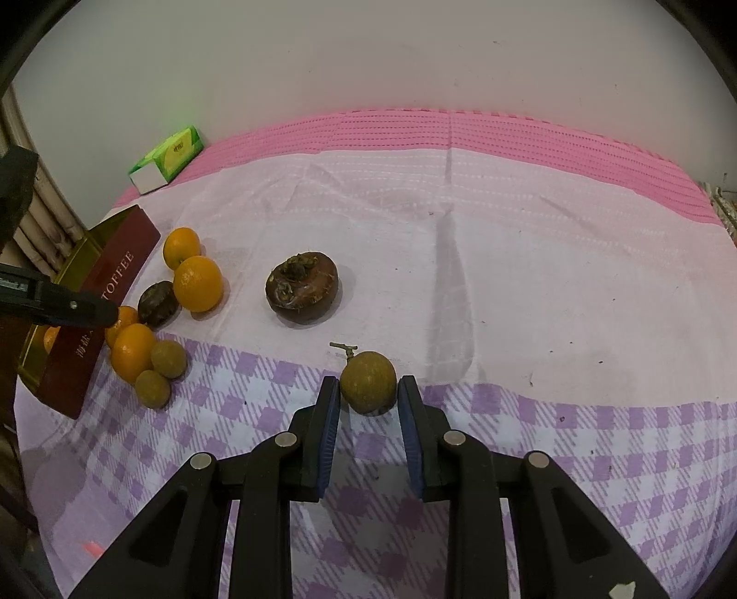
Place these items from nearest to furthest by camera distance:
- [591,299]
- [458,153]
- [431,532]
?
[431,532] < [591,299] < [458,153]

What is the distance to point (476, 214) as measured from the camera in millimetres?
186

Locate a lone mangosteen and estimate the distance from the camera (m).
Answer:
(302, 287), 0.145 m

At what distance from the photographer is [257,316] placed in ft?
0.54

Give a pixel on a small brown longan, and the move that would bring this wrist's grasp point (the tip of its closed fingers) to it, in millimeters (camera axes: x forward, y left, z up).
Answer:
(367, 381), offset (-18, 1, 9)

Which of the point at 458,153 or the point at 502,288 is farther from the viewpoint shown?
the point at 458,153

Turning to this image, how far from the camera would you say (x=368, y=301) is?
159 millimetres

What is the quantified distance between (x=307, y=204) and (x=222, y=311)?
114 millimetres

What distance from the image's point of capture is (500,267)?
0.16 meters

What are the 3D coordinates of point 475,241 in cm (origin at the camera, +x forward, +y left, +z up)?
(17.1, -7.1, 4.7)

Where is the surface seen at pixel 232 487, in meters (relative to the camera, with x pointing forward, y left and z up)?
(0.062, 0.038, -0.049)

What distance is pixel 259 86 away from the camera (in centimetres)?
32.8

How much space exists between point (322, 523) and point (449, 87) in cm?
47.3

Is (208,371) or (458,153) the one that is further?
(458,153)

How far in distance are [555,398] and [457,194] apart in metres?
0.17

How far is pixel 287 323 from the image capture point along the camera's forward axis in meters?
0.16

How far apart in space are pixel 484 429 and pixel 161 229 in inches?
14.75

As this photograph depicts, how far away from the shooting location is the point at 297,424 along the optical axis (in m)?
0.09

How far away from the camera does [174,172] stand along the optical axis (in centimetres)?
37.6
